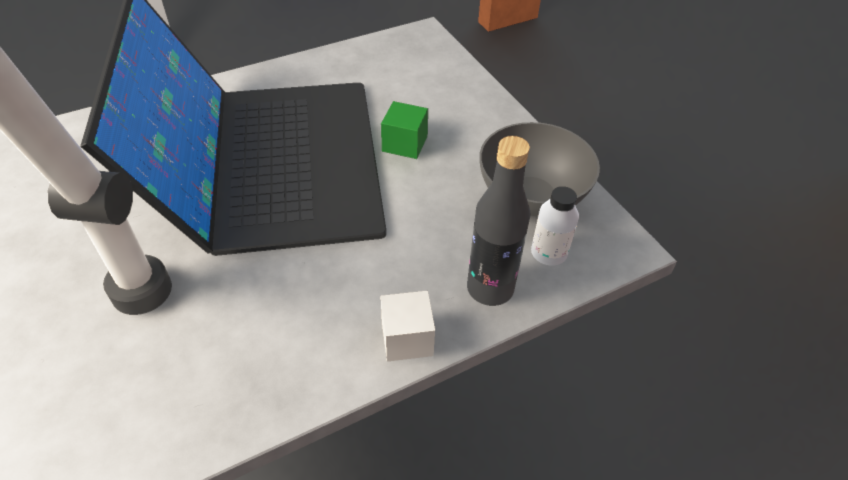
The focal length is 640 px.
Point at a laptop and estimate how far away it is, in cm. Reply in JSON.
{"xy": [232, 147], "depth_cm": 94.8}
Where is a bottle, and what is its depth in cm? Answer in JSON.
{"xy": [555, 227], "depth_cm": 77.6}
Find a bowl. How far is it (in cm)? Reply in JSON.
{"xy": [545, 161], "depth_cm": 93.4}
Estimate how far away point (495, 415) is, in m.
1.368
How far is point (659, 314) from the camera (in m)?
1.547
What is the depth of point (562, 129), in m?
0.908
